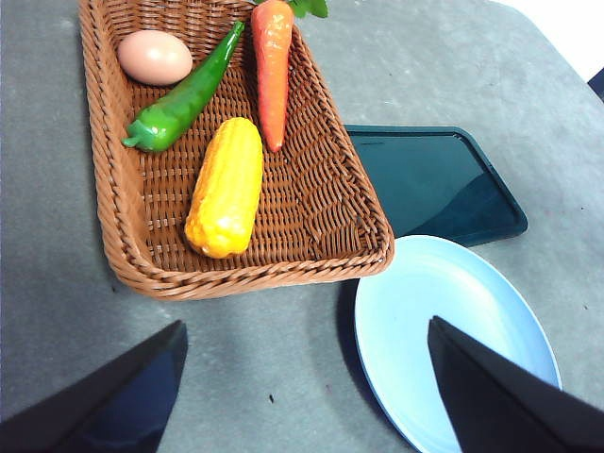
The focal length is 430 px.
[request] Suppose a haze effect is added that grows stronger toward the top of the picture; which of the green chilli pepper at (162, 122) or the corn looks hazier?
Options: the corn | the green chilli pepper
[reply] the green chilli pepper
[request] Does nudging the carrot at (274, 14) toward the right edge of the picture mean closing in on the green chilli pepper at (162, 122) sideways?
Options: yes | no
[reply] no
[request] Which gripper side, left or right, should face the green chilli pepper at (162, 122) for a sideways push, as the camera sees it?
Options: right | left
[reply] left
[request] Compared with the carrot, does the green chilli pepper at (162, 122) have more room between it and the photo's top edge?
Options: no | yes
[reply] yes
